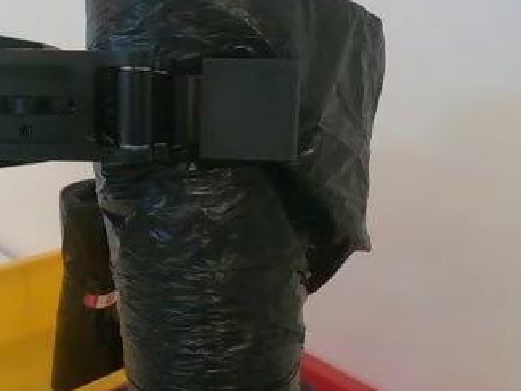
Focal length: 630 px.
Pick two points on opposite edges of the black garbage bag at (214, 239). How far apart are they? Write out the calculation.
Real span ~ 5.6 cm
Edge pixels: (111, 246), (364, 230)
Span in pixels = sqrt((364 - 111)**2 + (246 - 230)**2) = 254 px
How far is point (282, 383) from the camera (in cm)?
14.2
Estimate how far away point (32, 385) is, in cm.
47.0
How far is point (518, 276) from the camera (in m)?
0.34
